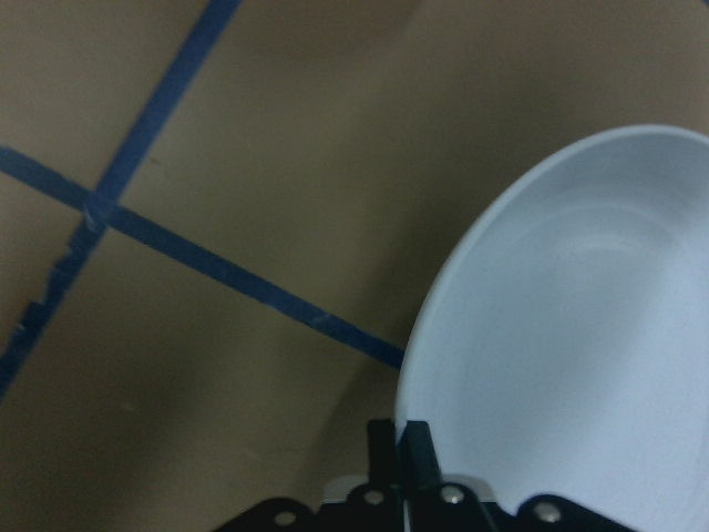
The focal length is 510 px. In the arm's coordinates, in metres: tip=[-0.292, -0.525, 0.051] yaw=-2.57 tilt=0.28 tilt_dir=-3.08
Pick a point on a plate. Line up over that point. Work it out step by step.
Plate: pixel (555, 371)
Spot straight below the gripper: (354, 375)
Error right in the image ≈ 0.082 m
Error up in the image ≈ 0.000 m
Image right, in the arm's axes = (cos(yaw), sin(yaw)) = (cos(-2.57), sin(-2.57)) = (-0.841, -0.541)
Image up, in the arm's axes = (-sin(yaw), cos(yaw)) = (0.541, -0.841)
Move = error right × image right + error up × image up = 0.082 × (-0.841, -0.541) + 0.000 × (0.541, -0.841) = (-0.069, -0.044) m
Target = tip + move = (-0.292, -0.525) + (-0.069, -0.044) = (-0.361, -0.569) m
Length of the move = √((-0.069)² + (-0.044)²) = 0.082 m
Lined up before the move (within 0.02 m)? 0.082 ≥ 0.02, so no
